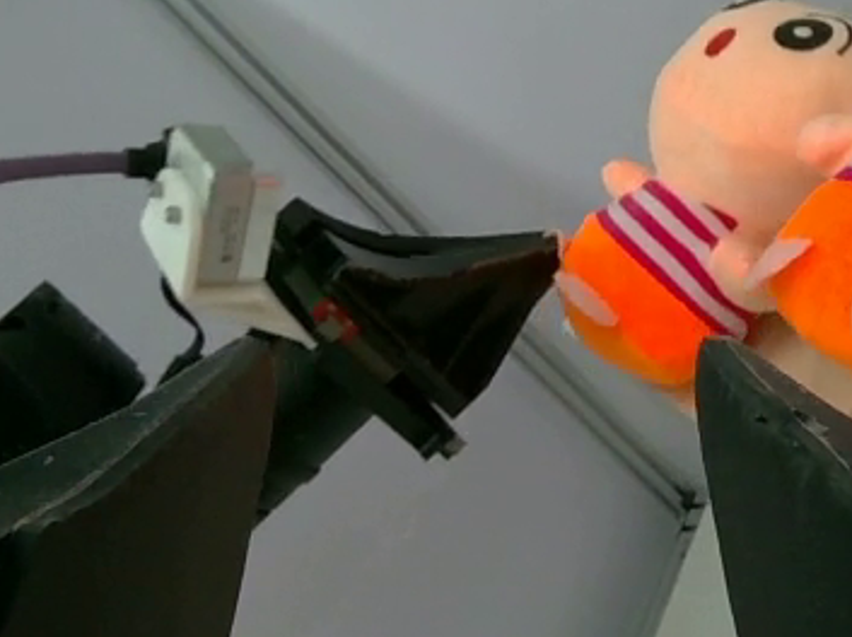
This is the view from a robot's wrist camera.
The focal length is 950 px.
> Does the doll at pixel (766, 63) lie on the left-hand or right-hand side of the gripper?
Aligning the TCP with the doll at pixel (766, 63) requires a shift to the right.
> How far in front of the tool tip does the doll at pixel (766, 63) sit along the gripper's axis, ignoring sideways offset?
In the gripper's forward direction, the gap from the tips to the doll at pixel (766, 63) measures 17.4 centimetres.
